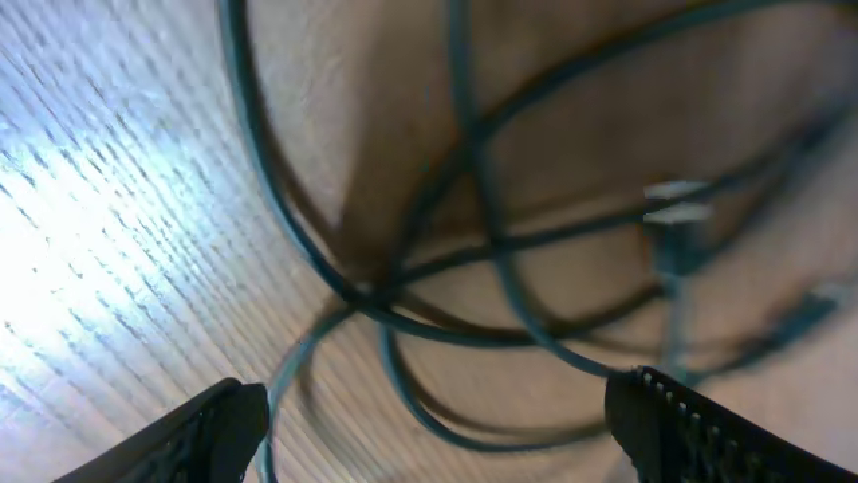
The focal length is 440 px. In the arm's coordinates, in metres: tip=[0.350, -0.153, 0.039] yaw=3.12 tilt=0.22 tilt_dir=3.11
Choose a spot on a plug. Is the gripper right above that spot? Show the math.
Plug: at (677, 213)
Spot straight below the gripper: (395, 280)
Gap right in the picture ≈ 0.097 m
Gap up in the picture ≈ 0.017 m
Picture right, in the arm's axes = (cos(yaw), sin(yaw)) = (cos(3.12), sin(3.12)) = (-1.000, 0.022)
Picture up, in the arm's axes = (-sin(yaw), cos(yaw)) = (-0.022, -1.000)
Move = gap right × picture right + gap up × picture up = 0.097 × (-1.000, 0.022) + 0.017 × (-0.022, -1.000) = (-0.097, -0.015) m
Goal = tip + move = (0.350, -0.153) + (-0.097, -0.015) = (0.253, -0.168) m
Length of the move = √((-0.097)² + (-0.015)²) = 0.098 m
Lined up (within 0.02 m)? 0.098 ≥ 0.02, so no
